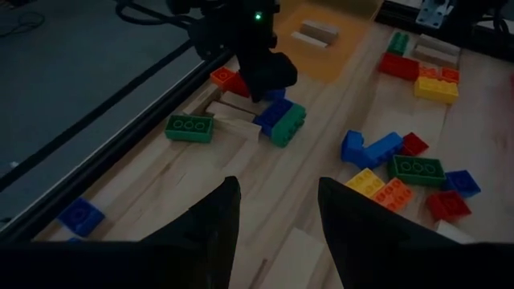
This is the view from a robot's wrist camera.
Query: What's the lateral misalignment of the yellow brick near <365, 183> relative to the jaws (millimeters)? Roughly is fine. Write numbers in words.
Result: right by one hundred twenty-five millimetres
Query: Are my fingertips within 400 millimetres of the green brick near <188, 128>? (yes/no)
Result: yes
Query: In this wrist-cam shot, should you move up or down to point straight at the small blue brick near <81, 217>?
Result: down
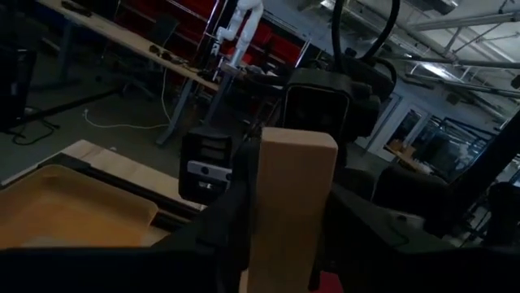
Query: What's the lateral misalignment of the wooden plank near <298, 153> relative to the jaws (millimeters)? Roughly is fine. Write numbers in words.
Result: right by two millimetres
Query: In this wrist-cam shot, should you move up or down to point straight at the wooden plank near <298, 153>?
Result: up
